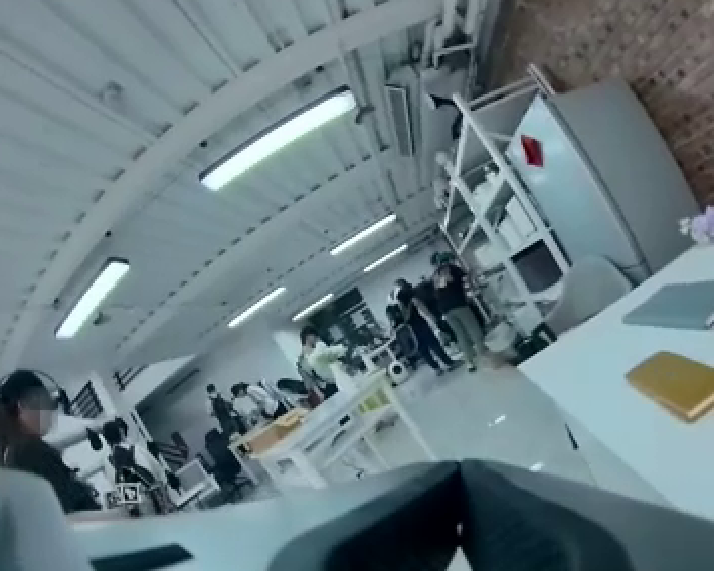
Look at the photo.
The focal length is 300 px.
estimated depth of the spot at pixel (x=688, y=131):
79 centimeters.
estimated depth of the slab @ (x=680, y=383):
21 centimeters.
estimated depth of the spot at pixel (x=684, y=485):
12 centimeters.
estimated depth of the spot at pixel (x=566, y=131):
101 centimeters.
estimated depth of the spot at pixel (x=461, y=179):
260 centimeters.
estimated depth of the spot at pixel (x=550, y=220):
146 centimeters.
